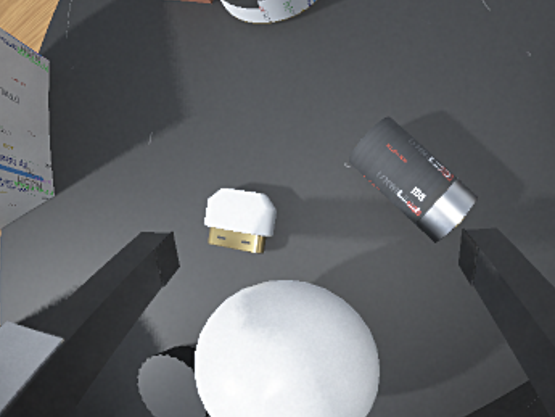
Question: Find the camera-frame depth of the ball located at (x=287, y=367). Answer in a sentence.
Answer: From where the picture was taken, the ball located at (x=287, y=367) is about 9.8 cm away.

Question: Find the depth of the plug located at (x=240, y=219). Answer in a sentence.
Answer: From where the picture was taken, the plug located at (x=240, y=219) is about 16.2 cm away.

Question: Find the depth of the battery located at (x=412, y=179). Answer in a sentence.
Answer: From where the picture was taken, the battery located at (x=412, y=179) is about 13.1 cm away.

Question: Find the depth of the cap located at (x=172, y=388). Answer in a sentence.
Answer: From where the picture was taken, the cap located at (x=172, y=388) is about 15.4 cm away.

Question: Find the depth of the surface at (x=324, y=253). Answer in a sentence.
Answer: From where the picture was taken, the surface at (x=324, y=253) is about 16.2 cm away.

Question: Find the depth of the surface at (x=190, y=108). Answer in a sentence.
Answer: From where the picture was taken, the surface at (x=190, y=108) is about 18.9 cm away.

